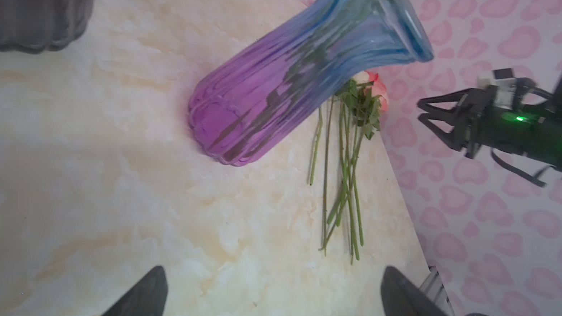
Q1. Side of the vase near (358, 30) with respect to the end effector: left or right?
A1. right

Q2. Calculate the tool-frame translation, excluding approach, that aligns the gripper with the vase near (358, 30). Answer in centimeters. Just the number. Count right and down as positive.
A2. [5.7, -7.8]

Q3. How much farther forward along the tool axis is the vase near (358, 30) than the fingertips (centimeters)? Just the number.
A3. 10.5

